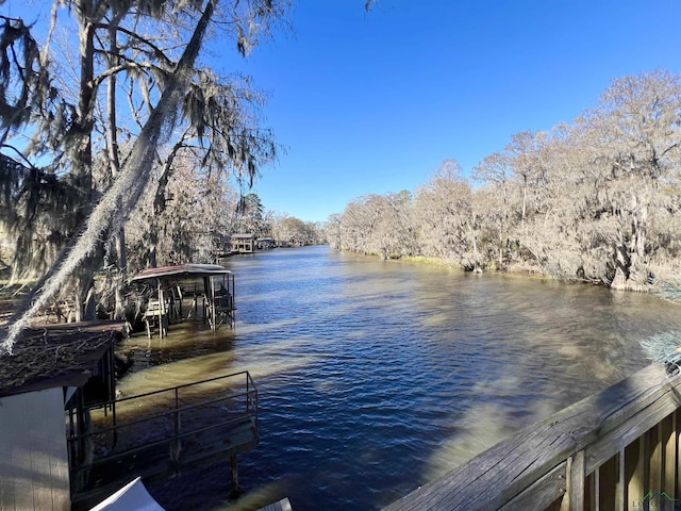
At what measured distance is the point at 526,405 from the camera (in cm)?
896

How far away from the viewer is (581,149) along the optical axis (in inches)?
961

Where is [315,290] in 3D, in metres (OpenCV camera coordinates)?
(-1.85, 2.56, 28.12)

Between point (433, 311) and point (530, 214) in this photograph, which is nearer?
point (433, 311)

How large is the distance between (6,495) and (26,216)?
402 cm

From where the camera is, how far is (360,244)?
2803 inches

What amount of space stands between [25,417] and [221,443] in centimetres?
282

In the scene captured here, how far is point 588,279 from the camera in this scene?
25.8 metres

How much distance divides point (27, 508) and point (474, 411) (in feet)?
26.2

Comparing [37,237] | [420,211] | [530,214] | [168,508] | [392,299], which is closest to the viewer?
[168,508]

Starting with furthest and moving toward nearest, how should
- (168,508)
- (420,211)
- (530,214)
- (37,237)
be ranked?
(420,211)
(530,214)
(37,237)
(168,508)

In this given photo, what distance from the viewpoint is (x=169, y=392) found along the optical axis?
9.95 meters

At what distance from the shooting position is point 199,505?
5.86 metres

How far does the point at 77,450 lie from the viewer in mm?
6594

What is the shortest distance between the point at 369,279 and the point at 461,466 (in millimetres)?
32889

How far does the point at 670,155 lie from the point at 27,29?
1082 inches

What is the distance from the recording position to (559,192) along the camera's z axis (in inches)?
1069

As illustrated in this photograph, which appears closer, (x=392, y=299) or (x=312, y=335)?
(x=312, y=335)

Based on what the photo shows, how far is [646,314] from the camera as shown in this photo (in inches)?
663

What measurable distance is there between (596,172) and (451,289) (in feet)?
37.8

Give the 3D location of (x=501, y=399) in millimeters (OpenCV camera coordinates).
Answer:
(3945, 3528, 9281)

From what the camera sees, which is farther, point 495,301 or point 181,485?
point 495,301

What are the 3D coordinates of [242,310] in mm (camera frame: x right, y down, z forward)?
(-5531, 3079, 21312)
